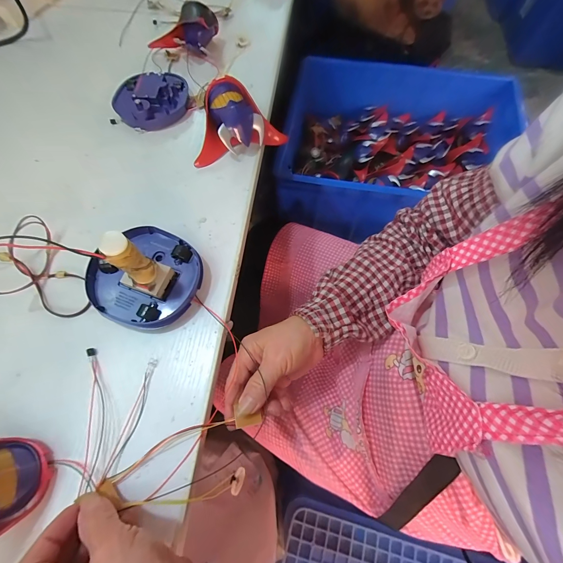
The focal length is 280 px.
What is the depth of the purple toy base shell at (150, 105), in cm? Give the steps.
Edge pixels: (111, 101), (189, 101)
Physical size ≈ 11.6 cm
Apparent size = 189 - 111 = 78 px
Distance = focal length × physical size / apparent size = 280 × 11.6 / 78 = 41.6 cm
